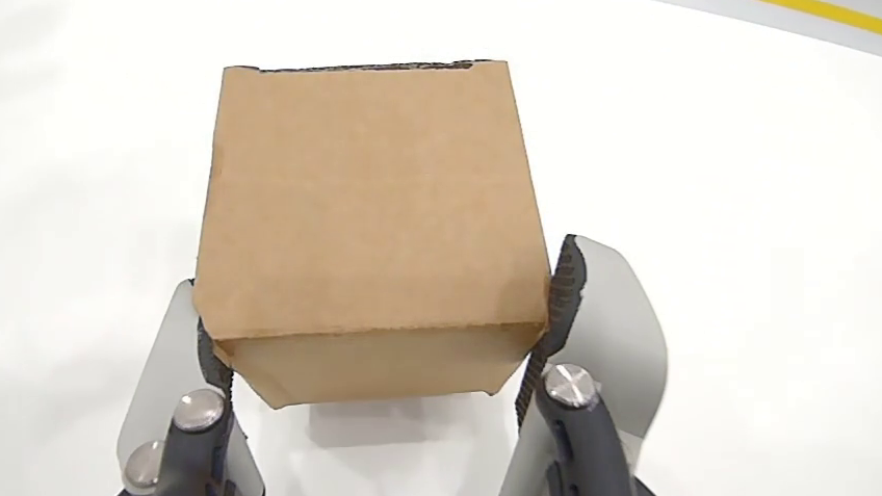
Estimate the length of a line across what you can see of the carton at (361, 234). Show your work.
Real size ~ 8.3 cm
Edges: (199, 238), (542, 231)
Size in the image = sqrt((542 - 199)**2 + (238 - 231)**2) = 343 px
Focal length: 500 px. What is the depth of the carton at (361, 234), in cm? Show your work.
Depth = focal length * real size / size in the image = 500 * 8.3 / 343 = 12.1 cm
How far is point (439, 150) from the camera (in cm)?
13.1
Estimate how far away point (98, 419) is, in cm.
21.1
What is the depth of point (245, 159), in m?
0.128
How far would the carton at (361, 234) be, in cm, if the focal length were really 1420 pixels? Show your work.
Depth = focal length * real size / size in the image = 1420 * 8.3 / 343 = 34.4 cm
